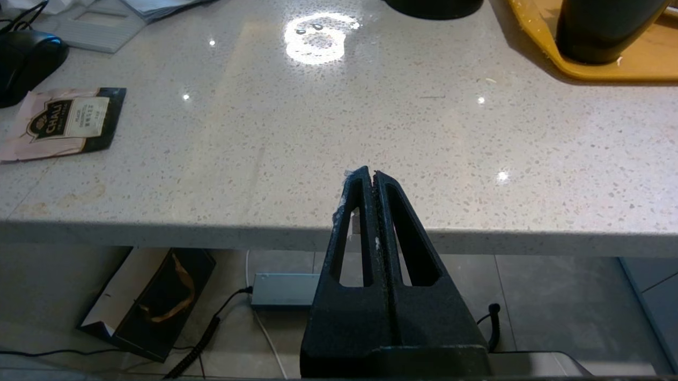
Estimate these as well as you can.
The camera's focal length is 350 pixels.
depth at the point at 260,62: 382 mm.
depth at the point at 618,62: 362 mm.
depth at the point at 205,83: 363 mm.
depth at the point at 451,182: 276 mm.
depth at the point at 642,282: 1013 mm.
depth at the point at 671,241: 251 mm.
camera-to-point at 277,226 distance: 259 mm.
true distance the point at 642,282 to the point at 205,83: 1289 mm.
